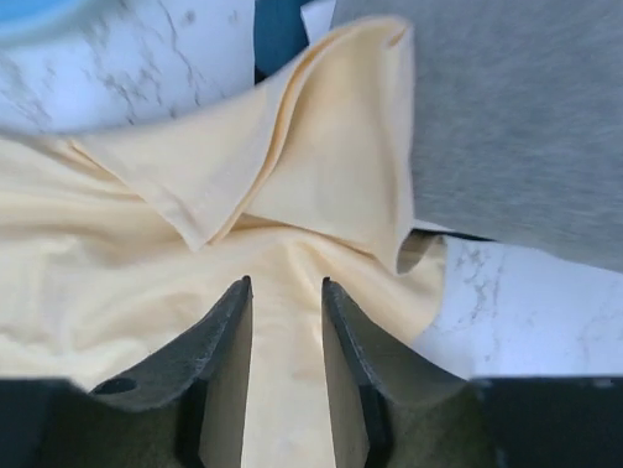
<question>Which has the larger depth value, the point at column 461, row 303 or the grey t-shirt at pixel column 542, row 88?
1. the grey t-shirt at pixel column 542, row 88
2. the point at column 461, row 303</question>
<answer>2</answer>
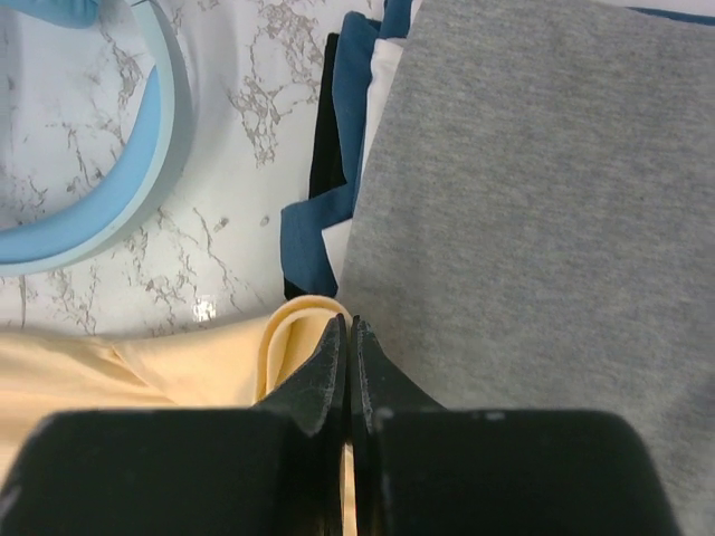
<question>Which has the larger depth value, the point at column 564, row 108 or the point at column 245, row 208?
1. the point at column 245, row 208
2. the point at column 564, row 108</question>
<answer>1</answer>
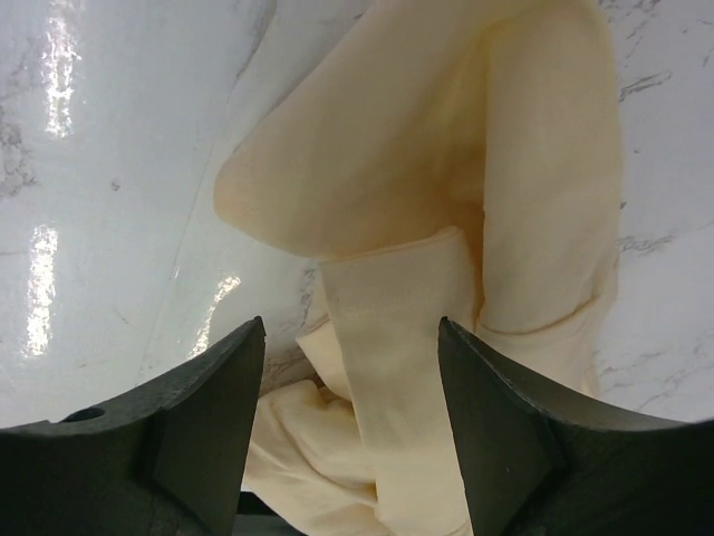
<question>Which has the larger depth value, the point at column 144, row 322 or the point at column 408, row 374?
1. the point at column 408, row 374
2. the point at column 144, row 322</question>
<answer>2</answer>
